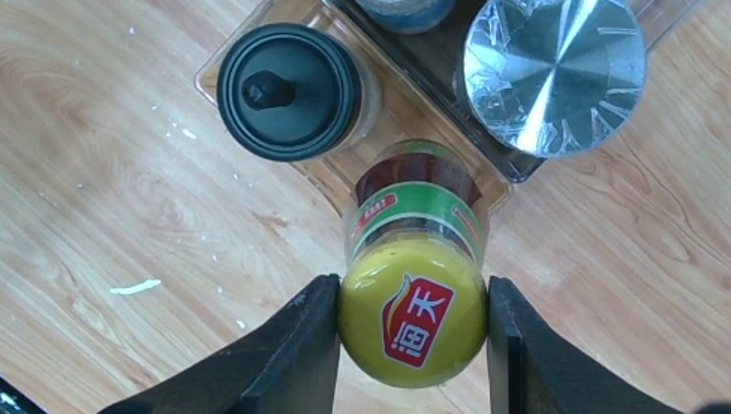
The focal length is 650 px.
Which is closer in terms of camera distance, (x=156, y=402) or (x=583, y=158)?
(x=156, y=402)

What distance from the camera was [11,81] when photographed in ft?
1.39

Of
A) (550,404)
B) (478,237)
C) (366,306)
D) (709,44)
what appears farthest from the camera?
(709,44)

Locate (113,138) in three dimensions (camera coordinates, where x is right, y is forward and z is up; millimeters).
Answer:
(-156, 422, 43)

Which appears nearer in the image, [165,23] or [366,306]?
[366,306]

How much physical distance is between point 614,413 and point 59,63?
42.5 centimetres

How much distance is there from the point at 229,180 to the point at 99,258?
101mm

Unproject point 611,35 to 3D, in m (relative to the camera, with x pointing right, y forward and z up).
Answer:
(0.090, 0.227, 0.063)

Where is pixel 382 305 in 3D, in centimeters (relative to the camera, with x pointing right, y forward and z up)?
(0.4, 13.6, -2.1)

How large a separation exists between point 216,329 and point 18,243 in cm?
13.8

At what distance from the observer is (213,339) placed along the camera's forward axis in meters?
0.44

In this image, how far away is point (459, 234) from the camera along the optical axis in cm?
15.9

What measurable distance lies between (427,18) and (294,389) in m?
0.26

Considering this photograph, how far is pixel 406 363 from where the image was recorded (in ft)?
0.46

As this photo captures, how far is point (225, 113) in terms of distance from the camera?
0.30 metres

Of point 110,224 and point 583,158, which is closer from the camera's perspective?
point 583,158

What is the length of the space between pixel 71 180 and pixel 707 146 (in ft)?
1.31

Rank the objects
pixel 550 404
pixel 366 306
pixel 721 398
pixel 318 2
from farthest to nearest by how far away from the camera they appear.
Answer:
pixel 721 398, pixel 318 2, pixel 366 306, pixel 550 404

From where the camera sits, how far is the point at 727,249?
385 millimetres

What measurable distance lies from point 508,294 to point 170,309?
349 mm

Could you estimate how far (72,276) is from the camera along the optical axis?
17.34 inches

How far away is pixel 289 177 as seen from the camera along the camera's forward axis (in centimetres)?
41.3

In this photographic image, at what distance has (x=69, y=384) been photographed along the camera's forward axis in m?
0.45
